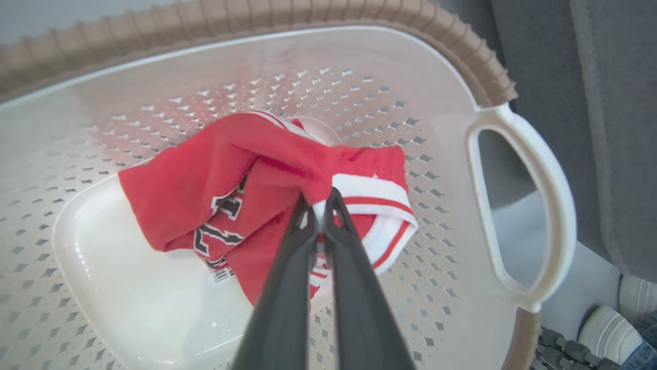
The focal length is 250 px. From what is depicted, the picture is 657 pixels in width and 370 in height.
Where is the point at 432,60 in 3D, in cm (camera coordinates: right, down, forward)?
(4.7, -5.2, 11.2)

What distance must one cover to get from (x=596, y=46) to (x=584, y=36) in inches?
0.45

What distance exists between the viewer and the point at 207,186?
15.1 cm

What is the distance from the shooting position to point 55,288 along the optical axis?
16.3 centimetres

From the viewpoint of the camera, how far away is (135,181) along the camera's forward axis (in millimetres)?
176

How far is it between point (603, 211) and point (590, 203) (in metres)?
0.012

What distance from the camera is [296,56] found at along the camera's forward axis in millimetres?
115

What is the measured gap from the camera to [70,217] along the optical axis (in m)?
0.179

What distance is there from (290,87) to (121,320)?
22.7 cm

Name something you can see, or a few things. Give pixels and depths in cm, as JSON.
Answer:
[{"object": "cream basket", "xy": [518, 134], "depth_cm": 10.7}, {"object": "red clothing", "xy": [226, 180], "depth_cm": 14.2}]

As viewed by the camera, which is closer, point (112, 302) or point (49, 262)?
point (49, 262)

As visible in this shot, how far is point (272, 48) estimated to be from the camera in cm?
10.4

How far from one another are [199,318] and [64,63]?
223 millimetres

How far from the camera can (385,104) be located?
152mm

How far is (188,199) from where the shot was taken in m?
0.167

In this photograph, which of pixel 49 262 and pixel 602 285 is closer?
pixel 49 262

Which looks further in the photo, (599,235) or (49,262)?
(599,235)

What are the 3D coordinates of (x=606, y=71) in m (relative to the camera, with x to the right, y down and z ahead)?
(0.201, -0.076, 0.169)
